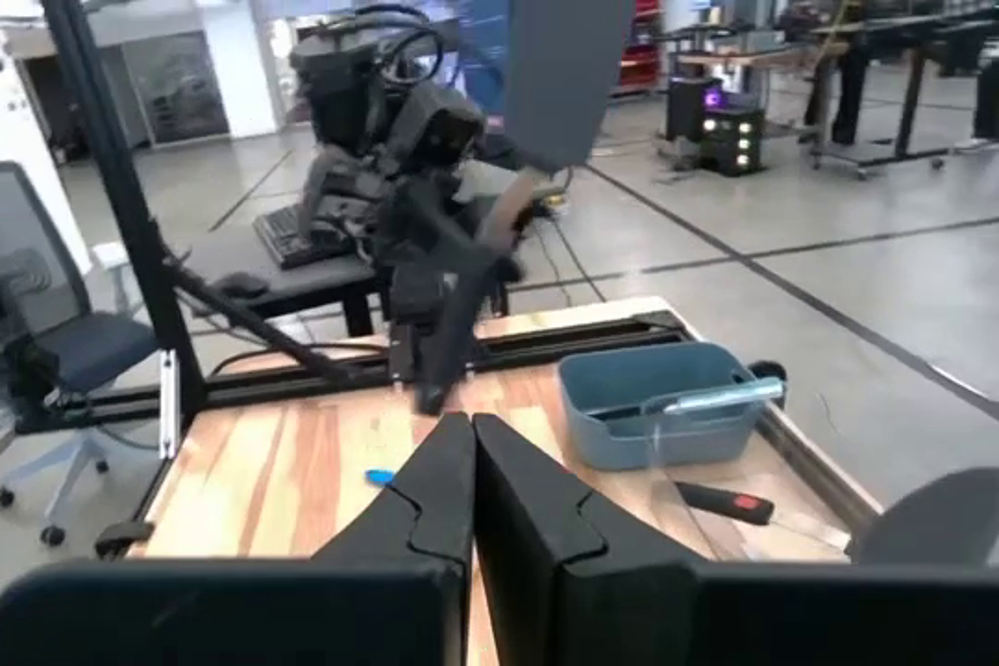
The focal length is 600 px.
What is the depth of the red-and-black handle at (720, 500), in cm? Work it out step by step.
True size ≈ 8.7 cm
Endpoints: (678, 488), (772, 515)
Apparent size = √((772 − 678)² + (515 − 488)²) = 98 px
Distance = focal length × true size / apparent size = 600 × 8.7 / 98 = 53.3 cm
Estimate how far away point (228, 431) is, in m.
0.847
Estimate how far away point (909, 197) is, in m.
3.791
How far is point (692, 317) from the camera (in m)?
2.789
